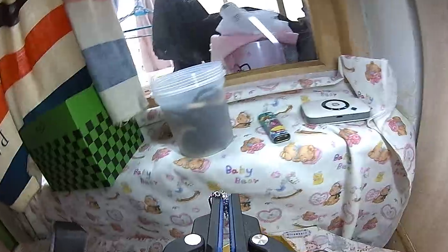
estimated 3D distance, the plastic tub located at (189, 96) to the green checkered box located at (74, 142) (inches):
6.5
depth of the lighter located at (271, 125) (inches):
10.2
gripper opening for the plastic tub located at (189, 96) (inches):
3.0
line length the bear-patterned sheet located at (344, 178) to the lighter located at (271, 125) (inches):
4.8
